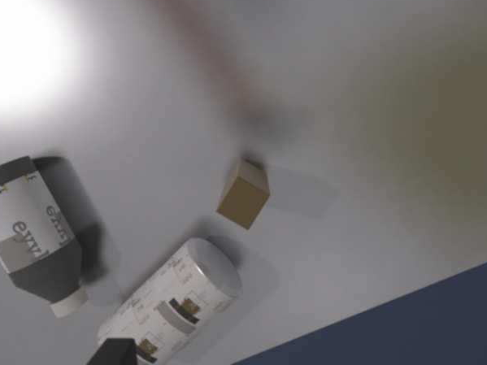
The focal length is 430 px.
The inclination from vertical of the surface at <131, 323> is 51°.
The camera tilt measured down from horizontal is 78°.
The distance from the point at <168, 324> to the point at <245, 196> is 0.130 meters.
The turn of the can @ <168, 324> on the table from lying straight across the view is 45°.
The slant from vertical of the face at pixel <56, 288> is 52°.
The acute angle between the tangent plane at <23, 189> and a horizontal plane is 56°.
